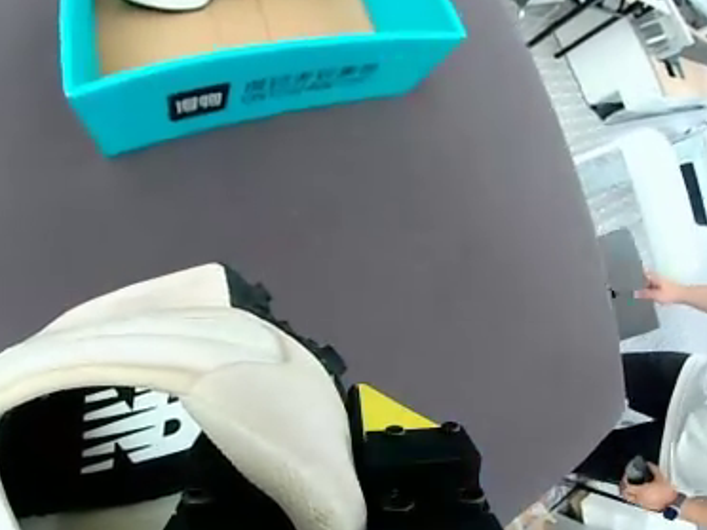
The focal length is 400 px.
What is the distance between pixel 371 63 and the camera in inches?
14.03

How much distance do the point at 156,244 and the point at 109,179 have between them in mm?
86

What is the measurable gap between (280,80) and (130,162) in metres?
0.176

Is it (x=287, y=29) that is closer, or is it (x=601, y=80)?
(x=287, y=29)

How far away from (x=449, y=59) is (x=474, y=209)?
0.741ft

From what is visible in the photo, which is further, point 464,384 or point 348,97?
point 464,384

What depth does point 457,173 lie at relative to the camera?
498 mm

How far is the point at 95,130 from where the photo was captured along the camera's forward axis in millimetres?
281

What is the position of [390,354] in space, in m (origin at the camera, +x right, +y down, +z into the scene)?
(0.042, 0.101, 0.443)

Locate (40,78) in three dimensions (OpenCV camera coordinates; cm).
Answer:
(-35.2, -20.6, 31.3)

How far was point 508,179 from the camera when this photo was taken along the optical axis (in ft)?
1.746

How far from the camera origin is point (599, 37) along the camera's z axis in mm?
1589

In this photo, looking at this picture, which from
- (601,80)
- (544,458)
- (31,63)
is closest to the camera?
(31,63)

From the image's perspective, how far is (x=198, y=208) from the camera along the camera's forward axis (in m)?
0.379

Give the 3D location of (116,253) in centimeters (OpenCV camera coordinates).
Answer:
(-23.2, -0.8, 34.5)

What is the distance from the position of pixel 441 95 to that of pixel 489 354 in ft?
1.150

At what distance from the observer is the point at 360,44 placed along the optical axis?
31.0 cm

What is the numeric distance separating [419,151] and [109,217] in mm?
365

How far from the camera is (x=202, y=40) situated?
38.2cm

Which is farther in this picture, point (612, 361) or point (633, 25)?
point (633, 25)

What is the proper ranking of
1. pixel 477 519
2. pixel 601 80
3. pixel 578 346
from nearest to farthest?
pixel 477 519 < pixel 578 346 < pixel 601 80

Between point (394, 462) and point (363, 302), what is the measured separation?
1.160ft

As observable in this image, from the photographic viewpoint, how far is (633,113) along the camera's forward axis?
167.3cm
